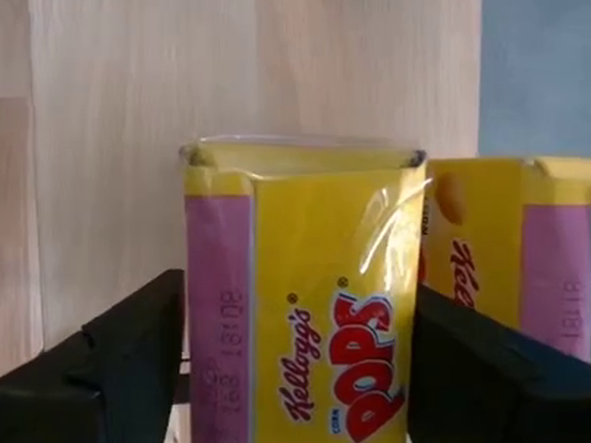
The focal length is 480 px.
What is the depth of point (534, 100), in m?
1.383
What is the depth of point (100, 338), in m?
0.072
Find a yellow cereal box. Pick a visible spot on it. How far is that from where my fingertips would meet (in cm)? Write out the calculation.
Where the fingertips would meet: at (284, 286), depth ≈ 10.9 cm
Yellow cereal box: at (305, 207), depth ≈ 7.5 cm
Ahead = object depth - fingertip depth = 7.5 - 10.9 = -3.4 cm
Right of the fingertips ≈ 0.0 cm
Down from the fingertips ≈ -1.8 cm
Straight-line distance = √(ahead² + right² + down²) = √((-3.4)² + 0.0² + (-1.8)²) = 3.8 cm
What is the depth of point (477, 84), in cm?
22.0
